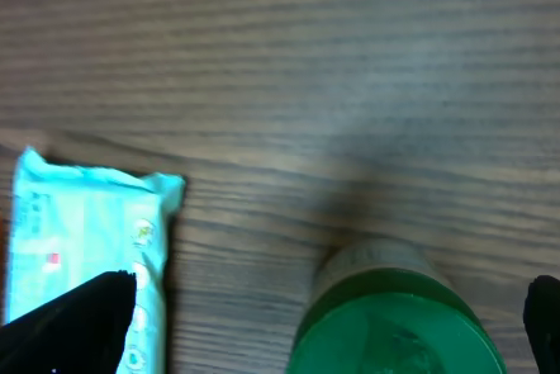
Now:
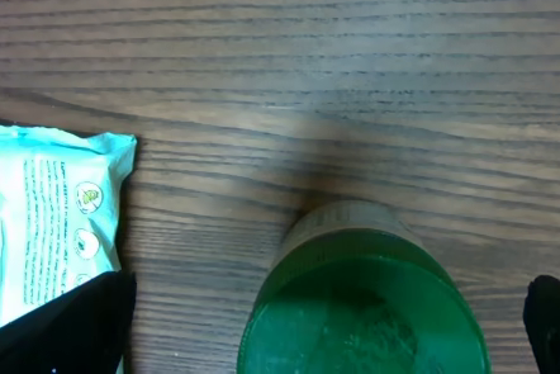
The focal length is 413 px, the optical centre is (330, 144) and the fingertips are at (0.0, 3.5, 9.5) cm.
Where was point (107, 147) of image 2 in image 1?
[158, 186]
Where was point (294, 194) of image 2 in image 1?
[326, 232]
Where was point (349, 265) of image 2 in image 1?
[385, 303]
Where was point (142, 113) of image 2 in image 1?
[188, 154]
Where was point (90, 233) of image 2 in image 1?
[142, 266]
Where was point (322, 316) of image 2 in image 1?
[360, 350]
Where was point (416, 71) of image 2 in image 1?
[440, 118]
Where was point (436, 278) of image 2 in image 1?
[463, 316]
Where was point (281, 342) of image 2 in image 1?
[322, 372]
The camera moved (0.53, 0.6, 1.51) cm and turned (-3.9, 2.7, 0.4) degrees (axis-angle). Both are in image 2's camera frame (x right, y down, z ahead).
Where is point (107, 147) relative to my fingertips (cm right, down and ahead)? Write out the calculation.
In image 1: (158, 186)
Lens distortion: small
With the camera's turn undone = (158, 186) rotated by (3.9, -2.7, -0.4) degrees = (136, 160)
Shift in x = 136 - 107 = 29 px
Pixels from centre = 136 - 330 = -194 px
Depth = (focal length * move right - pixels from centre * move ahead) / shift = (413 * 0.53 - (-194) * 1.51) / 29 = (218.89 - (-292.94)) / 29 = 511.83 / 29 = 17.6 cm
Right of the camera: about -9.6 cm
Down from the camera: about 0.2 cm
Offset = (right, down, depth) - fingertips = (-9.6, 0.2, 17.6) - (0.0, 3.5, 9.5) = (-9.6, -3.3, 8.1) cm
Is that point where the fingertips would close? no
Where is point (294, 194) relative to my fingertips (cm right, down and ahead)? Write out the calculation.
In image 1: (326, 232)
Lens distortion: small
With the camera's turn undone = (326, 232) rotated by (3.9, -2.7, -0.4) degrees = (307, 203)
Shift in x = 307 - 294 = 13 px
Pixels from centre = 307 - 330 = -23 px
Depth = (focal length * move right - pixels from centre * move ahead) / shift = (413 * 0.53 - (-23) * 1.51) / 13 = (218.89 - (-34.73)) / 13 = 253.62 / 13 = 19.5 cm
Right of the camera = (x - centre x) * depth / focal length = (294 - 330) * 19.5 / 413 = -1.7 cm
Down from the camera = (y - centre y) * depth / focal length = (194 - 144) * 19.5 / 413 = 2.4 cm
Offset = (right, down, depth) - fingertips = (-1.7, 2.4, 19.5) - (0.0, 3.5, 9.5) = (-1.7, -1.1, 10.0) cm
Is that point where the fingertips would close? no
